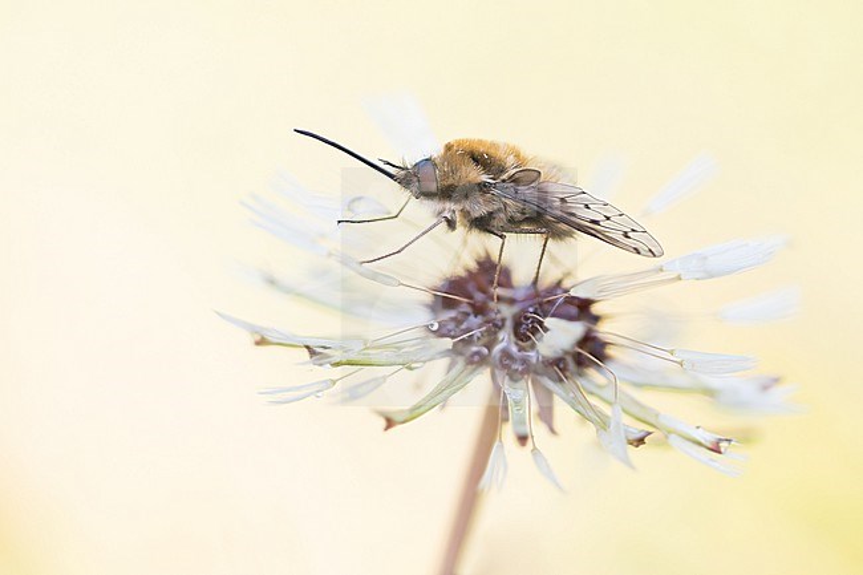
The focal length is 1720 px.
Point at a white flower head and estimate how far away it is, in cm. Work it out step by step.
Pixel: (515, 337)
Opposite edges: (229, 318), (786, 393)
Size in the image = sqrt((786 - 229)^2 + (393 - 318)^2) = 562 px
Real size ≈ 3.1 cm
Depth = focal length * real size / size in the image = 1720 * 3.1 / 562 = 9.5 cm
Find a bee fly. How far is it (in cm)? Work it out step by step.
Pixel: (505, 197)
Opposite edges: (295, 130), (661, 247)
Size in the image = sqrt((661 - 295)^2 + (247 - 130)^2) = 384 px
Real size ≈ 2.1 cm
Depth = focal length * real size / size in the image = 1720 * 2.1 / 384 = 9.4 cm
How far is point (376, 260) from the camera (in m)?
0.100
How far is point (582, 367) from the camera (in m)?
0.095
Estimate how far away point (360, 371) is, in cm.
9.3
